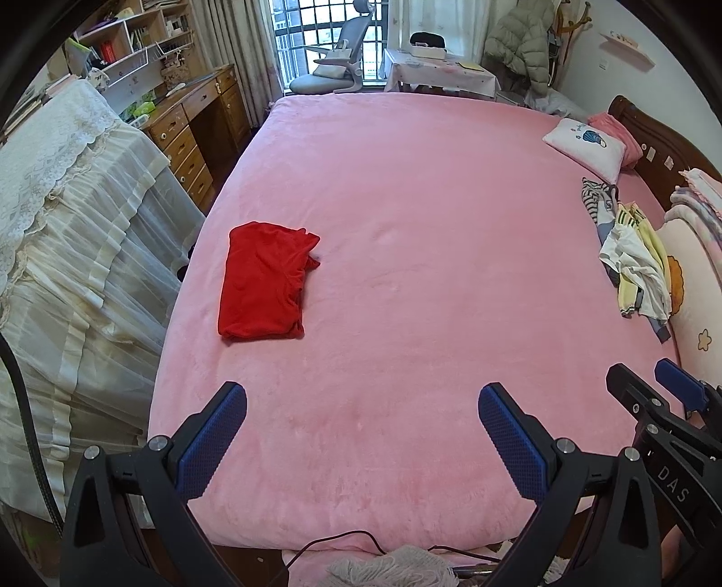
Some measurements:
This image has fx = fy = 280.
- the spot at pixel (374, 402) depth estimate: 18.3 in
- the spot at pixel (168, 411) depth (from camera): 16.8 in
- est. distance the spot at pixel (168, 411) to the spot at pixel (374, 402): 16.0 in
